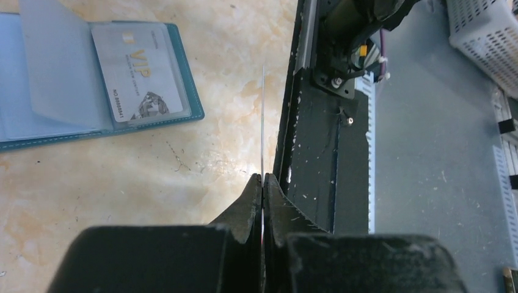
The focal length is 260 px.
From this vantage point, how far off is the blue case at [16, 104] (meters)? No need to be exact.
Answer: about 0.17 m
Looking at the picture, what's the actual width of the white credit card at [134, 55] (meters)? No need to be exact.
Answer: about 0.06 m
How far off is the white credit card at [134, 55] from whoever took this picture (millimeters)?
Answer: about 226 mm
